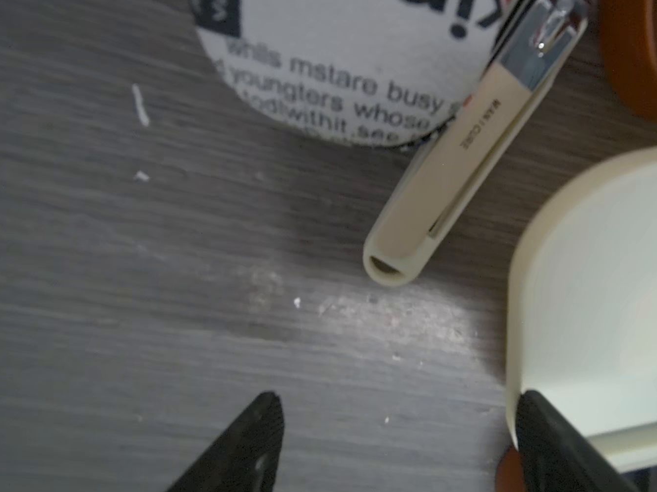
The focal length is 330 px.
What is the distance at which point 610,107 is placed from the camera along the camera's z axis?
8.0cm

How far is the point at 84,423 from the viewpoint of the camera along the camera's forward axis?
13.7 centimetres

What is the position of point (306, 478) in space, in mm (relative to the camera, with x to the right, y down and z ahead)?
(-7, 87, 141)

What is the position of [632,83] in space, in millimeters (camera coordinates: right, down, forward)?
(79, -40, 71)

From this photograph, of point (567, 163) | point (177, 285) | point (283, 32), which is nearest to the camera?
point (283, 32)

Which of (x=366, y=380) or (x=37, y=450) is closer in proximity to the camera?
(x=366, y=380)

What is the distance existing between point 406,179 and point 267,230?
0.146 feet

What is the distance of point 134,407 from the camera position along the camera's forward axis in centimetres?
13.3

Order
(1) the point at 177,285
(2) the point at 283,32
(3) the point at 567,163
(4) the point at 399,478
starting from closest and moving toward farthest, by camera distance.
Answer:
(2) the point at 283,32, (3) the point at 567,163, (1) the point at 177,285, (4) the point at 399,478

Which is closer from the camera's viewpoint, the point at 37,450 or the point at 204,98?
the point at 204,98

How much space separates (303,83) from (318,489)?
146mm

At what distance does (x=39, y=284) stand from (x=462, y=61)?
13.2cm

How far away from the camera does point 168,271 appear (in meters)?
0.113

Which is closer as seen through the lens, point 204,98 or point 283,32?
point 283,32

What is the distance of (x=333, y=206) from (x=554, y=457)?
0.265 feet

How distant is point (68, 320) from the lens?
0.122m

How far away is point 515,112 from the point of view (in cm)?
7.4

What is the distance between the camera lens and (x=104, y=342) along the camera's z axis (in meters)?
0.124

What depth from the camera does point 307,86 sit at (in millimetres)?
61

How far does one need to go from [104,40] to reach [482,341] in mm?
138

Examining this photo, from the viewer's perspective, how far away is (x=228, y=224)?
0.106 meters

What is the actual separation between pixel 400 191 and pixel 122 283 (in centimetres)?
8.9

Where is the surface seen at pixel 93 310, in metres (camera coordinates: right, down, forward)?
(-0.071, 0.018, 0.120)
